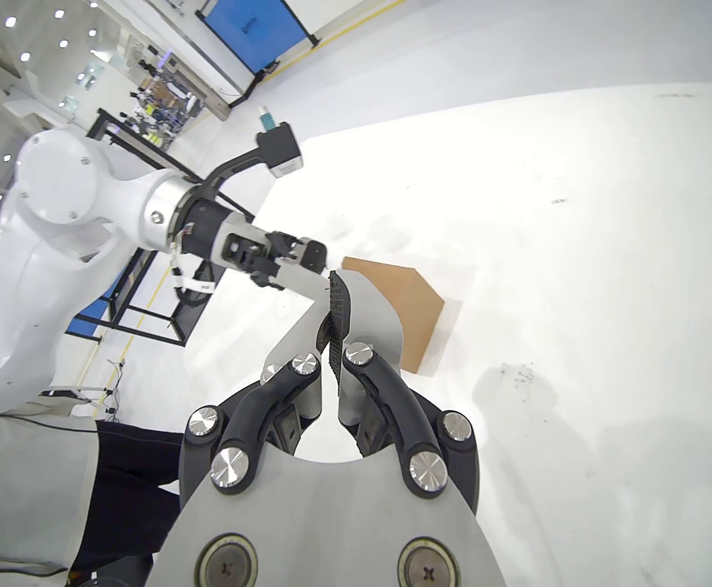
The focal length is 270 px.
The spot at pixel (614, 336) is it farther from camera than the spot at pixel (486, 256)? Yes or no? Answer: no
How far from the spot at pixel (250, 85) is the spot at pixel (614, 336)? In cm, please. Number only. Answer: 464
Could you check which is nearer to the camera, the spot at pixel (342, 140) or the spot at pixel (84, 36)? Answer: spot at pixel (342, 140)
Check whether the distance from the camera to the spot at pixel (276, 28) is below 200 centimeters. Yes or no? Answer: no
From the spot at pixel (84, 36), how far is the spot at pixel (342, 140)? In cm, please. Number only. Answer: 533
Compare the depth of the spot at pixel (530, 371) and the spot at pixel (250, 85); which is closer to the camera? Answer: spot at pixel (530, 371)
